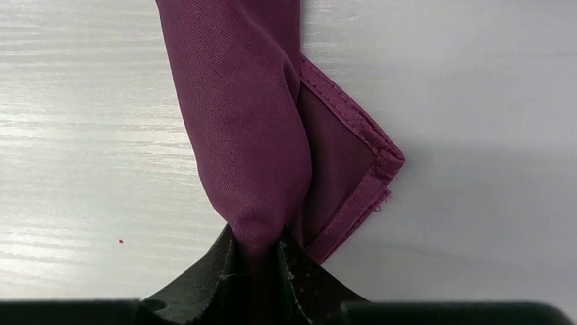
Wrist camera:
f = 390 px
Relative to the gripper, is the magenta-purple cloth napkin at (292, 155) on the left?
No

